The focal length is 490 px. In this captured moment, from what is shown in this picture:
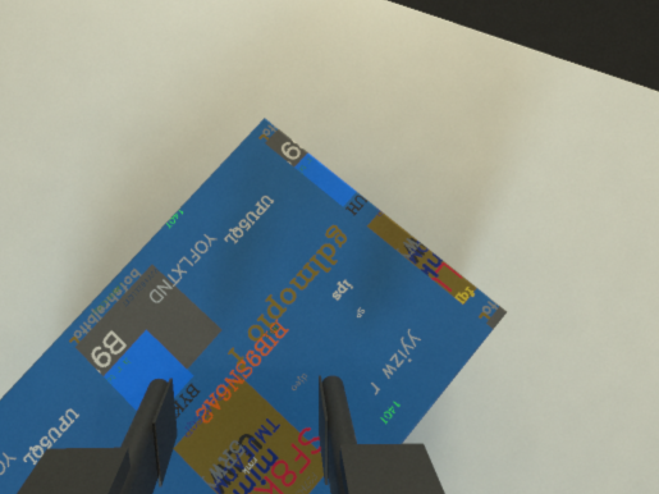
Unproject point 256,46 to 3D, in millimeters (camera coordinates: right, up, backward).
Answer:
(-37, 100, -239)

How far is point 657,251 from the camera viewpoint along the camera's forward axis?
229mm

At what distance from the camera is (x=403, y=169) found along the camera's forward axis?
0.231 m

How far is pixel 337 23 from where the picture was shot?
0.243 m

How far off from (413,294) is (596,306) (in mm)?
113

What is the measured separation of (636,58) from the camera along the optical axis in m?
1.208

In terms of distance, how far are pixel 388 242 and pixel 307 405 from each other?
54 mm

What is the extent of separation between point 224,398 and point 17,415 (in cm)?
6.3

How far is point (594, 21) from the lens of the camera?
1.222m

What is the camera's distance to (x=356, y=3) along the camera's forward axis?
0.246m

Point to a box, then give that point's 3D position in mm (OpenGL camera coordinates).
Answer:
(238,343), at (-28, -29, -146)

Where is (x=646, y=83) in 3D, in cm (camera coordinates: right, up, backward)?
(70.8, 37.2, -119.7)

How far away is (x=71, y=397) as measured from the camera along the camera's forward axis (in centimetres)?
14.0

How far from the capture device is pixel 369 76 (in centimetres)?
23.9
